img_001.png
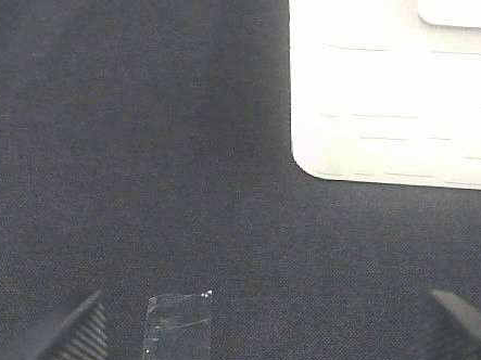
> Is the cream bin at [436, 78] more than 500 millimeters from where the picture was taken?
no
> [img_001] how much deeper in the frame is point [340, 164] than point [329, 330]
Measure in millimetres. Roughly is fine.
Looks like 59 millimeters.
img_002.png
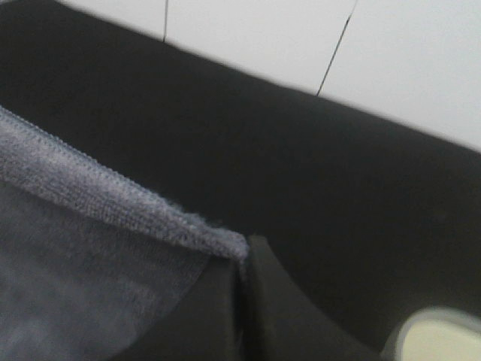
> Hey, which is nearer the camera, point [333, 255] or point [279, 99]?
Point [333, 255] is in front.
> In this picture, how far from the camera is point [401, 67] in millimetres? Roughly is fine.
About 729 millimeters from the camera.
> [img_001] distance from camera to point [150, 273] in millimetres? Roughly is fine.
Roughly 387 millimeters.
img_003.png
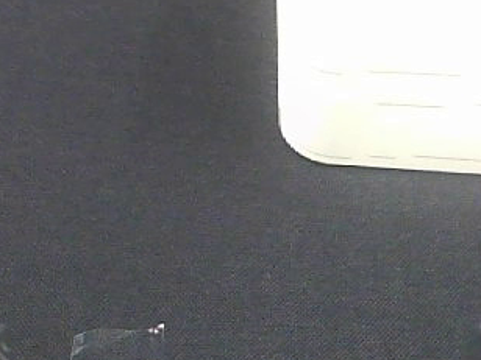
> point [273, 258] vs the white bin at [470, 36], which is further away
That would be point [273, 258].
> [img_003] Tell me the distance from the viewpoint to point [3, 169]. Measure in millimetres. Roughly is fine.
It's 435 millimeters away.
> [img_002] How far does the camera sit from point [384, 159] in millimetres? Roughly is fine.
It's 692 millimeters away.
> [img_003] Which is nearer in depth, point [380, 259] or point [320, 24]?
Point [320, 24] is the nearer one.
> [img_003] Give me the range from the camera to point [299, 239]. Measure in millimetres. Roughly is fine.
It's about 411 millimeters away.
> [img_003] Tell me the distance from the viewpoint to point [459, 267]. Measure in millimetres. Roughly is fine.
I'd say 402 millimeters.
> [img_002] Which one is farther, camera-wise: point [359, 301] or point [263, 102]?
Probably point [263, 102].
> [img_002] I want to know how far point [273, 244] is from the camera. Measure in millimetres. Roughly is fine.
About 509 millimeters from the camera.
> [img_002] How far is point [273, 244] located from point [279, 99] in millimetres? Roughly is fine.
Just about 341 millimeters.
